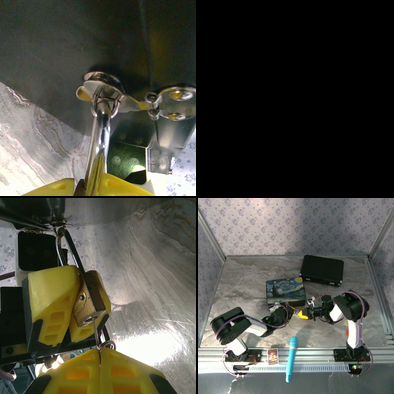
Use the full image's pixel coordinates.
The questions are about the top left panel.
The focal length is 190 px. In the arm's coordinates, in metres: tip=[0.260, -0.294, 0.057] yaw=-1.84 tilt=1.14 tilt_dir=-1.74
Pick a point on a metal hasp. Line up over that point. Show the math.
Metal hasp: at (105, 91)
Where the gripper would land: (18, 164)
Error right in the picture ≈ 0.001 m
Error up in the picture ≈ 0.049 m
Picture right, in the arm's axes = (cos(yaw), sin(yaw)) = (cos(-1.84), sin(-1.84)) = (-0.266, -0.964)
Picture up, in the arm's axes = (-sin(yaw), cos(yaw)) = (0.964, -0.266)
Move = error right × picture right + error up × picture up = 0.001 × (-0.266, -0.964) + 0.049 × (0.964, -0.266) = (0.047, -0.014) m
New position = tip + move = (0.260, -0.294) + (0.047, -0.014) = (0.307, -0.308) m
Length of the move = √(0.047² + (-0.014)²) = 0.049 m
Lined up before moving (within 0.02 m)? 0.049 ≥ 0.02, so no
